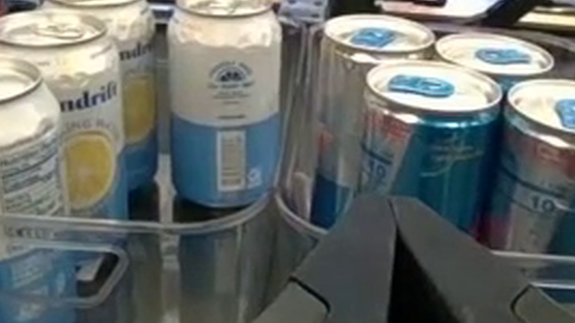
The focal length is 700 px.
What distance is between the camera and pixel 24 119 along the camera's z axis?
25.5cm

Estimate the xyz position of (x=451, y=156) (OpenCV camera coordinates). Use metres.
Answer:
(0.061, -0.002, 0.258)

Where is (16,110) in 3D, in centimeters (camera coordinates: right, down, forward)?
(-9.7, -1.9, 25.4)

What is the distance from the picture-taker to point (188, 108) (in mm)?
332

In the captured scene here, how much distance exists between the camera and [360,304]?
0.071 m

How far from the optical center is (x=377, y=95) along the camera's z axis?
0.870ft

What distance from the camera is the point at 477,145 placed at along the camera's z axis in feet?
0.851

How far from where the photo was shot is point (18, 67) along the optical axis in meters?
0.270

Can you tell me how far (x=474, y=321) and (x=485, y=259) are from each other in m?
0.015

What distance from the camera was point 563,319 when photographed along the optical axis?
67mm

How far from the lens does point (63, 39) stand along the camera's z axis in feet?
0.978

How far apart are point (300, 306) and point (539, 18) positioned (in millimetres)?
720

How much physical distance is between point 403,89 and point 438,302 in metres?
0.199

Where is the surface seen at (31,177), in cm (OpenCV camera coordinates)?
(-9.3, 0.5, 25.9)

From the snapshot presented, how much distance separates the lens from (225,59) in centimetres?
32.1
